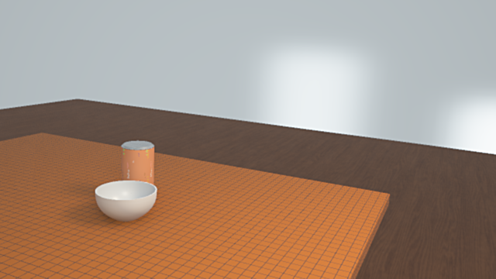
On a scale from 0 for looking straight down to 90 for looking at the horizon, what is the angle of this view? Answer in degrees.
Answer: 77 degrees.
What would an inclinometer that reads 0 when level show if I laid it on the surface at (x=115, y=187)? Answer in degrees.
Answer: 84 degrees.
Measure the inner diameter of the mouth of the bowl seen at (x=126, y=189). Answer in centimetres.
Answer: 10.9 centimetres.
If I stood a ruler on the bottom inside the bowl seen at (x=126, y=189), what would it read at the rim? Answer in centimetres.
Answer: 5.0 centimetres.
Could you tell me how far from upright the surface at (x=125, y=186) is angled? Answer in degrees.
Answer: 7 degrees.
